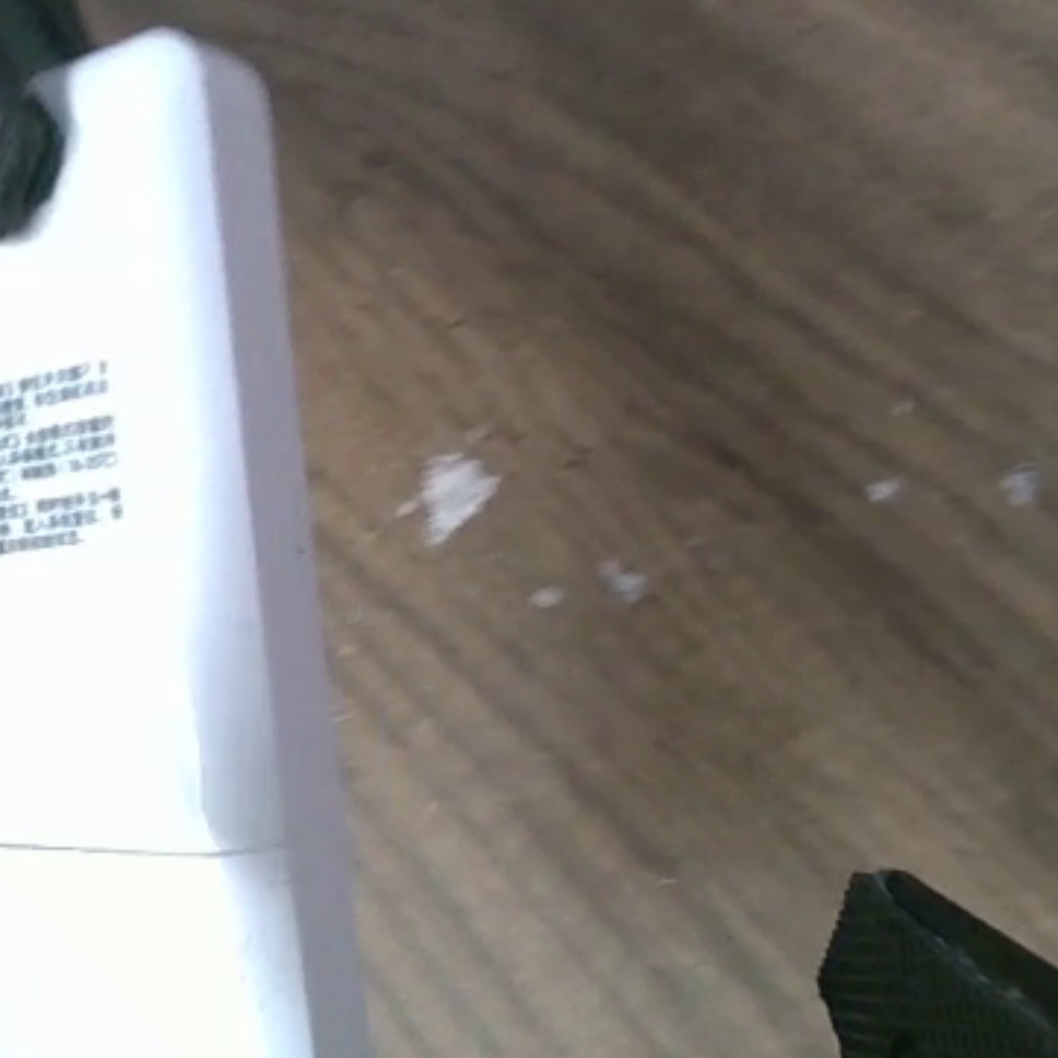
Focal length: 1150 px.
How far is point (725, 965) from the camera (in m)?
0.208
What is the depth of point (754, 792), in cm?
21.4
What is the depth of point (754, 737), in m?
0.216
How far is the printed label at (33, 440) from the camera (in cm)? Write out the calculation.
True span ≈ 2.0 cm
Edges: (26, 380), (48, 548)
Span in the image = √((48 - 26)² + (548 - 380)²) = 169 px
Depth = focal length × true span / span in the image = 1150 × 2.0 / 169 = 13.6 cm
